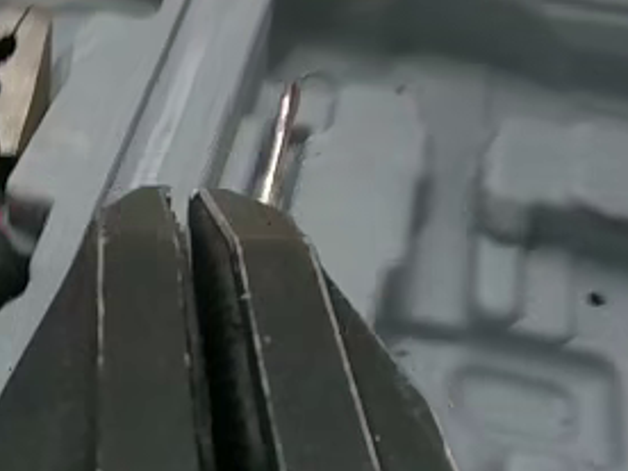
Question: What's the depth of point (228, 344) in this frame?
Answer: Point (228, 344) appears at a camera distance of 70 mm.

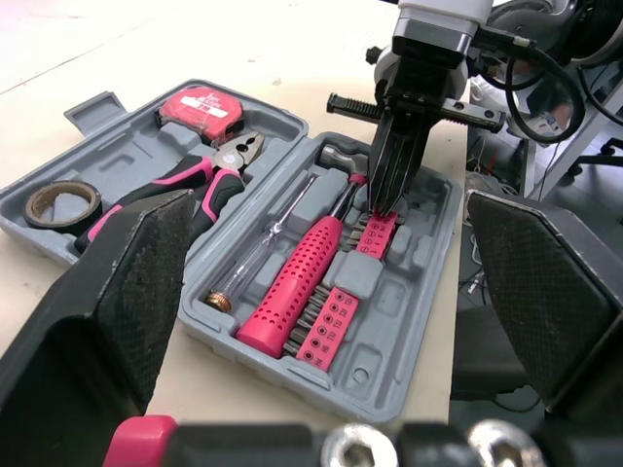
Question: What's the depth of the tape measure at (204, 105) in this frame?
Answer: The tape measure at (204, 105) appears at a camera distance of 325 mm.

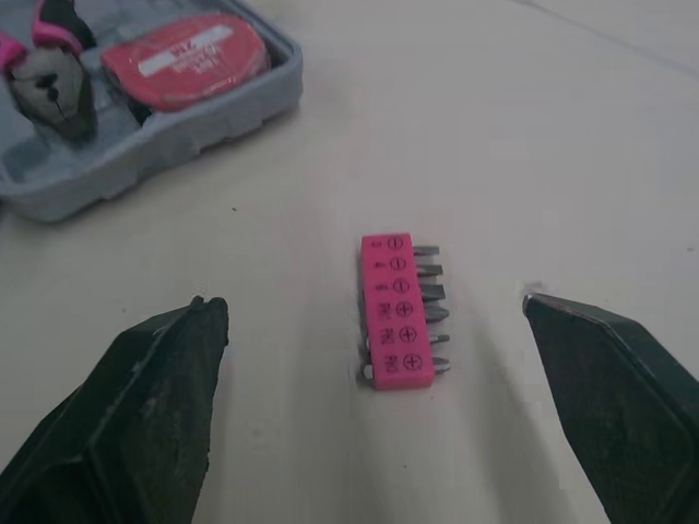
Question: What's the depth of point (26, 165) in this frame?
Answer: Point (26, 165) appears at a camera distance of 154 mm.

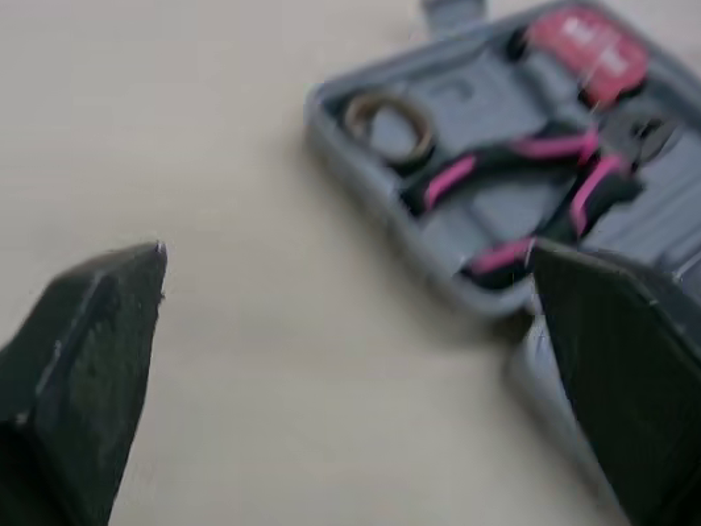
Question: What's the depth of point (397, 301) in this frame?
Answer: Point (397, 301) appears at a camera distance of 191 mm.

